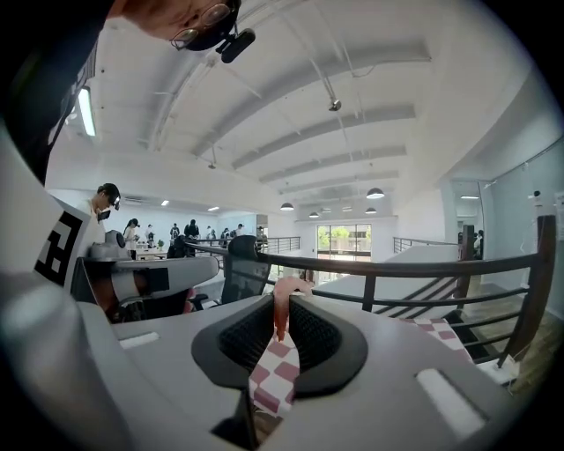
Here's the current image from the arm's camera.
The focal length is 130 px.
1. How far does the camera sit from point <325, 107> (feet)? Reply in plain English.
Estimated at 7.0 ft.
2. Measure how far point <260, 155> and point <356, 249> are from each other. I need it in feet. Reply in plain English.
roughly 18.2 ft
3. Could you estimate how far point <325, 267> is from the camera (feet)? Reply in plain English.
2.6 ft from the camera.
